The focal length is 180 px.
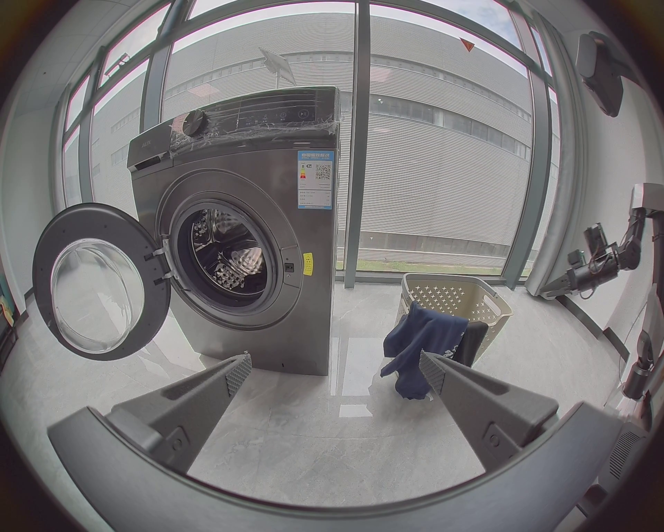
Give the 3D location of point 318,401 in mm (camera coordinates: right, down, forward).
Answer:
(-47, 470, 530)

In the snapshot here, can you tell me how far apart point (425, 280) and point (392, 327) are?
0.34m

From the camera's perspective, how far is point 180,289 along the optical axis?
1.552ft

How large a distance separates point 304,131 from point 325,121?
0.04 metres

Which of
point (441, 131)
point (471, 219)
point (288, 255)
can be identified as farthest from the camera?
point (471, 219)

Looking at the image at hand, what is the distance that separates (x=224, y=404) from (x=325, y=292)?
0.36 meters

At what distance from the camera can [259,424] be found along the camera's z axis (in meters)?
0.43

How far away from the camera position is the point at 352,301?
41.64 inches

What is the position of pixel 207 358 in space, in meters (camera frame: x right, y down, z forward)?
(-0.530, 0.400, 0.617)

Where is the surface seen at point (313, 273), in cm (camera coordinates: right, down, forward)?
(-4.1, 1.9, 40.5)

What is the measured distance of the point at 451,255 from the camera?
1.25 meters

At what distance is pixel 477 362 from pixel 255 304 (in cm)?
96.3

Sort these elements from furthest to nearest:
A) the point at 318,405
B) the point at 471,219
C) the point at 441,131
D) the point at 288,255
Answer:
the point at 471,219 > the point at 441,131 > the point at 318,405 > the point at 288,255

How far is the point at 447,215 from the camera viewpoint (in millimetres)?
1104

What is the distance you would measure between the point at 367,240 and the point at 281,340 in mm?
886

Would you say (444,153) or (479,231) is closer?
(444,153)

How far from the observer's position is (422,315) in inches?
17.49

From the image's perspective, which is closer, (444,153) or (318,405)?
(318,405)

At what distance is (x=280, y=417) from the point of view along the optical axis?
0.47 meters

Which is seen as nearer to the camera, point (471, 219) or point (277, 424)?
point (277, 424)

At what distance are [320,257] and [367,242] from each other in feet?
2.87

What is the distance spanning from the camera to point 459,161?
3.044ft

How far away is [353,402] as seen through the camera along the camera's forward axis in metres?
0.53
